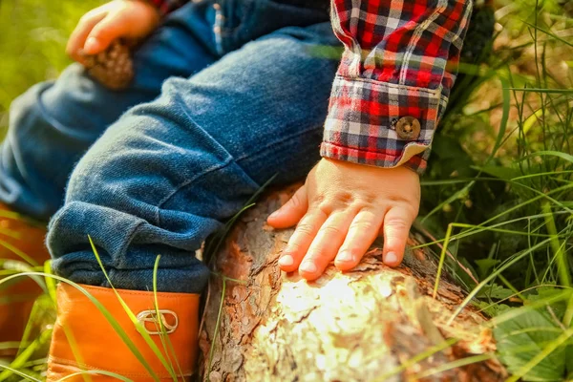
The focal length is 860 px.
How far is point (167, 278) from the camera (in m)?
0.582
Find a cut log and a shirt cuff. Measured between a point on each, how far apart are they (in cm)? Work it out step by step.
Cut log: at (334, 317), depth ≈ 48.7 cm
Shirt cuff: at (381, 123), depth ≈ 57.3 cm
Gap in the image plane ≈ 12.2 cm
Depth gap = 57.3 - 48.7 = 8.6 cm
Total distance = √(gap in the image plane² + depth gap²) = √(12.2² + 8.6²) = 14.9 cm
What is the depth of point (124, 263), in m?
0.573
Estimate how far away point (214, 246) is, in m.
0.642
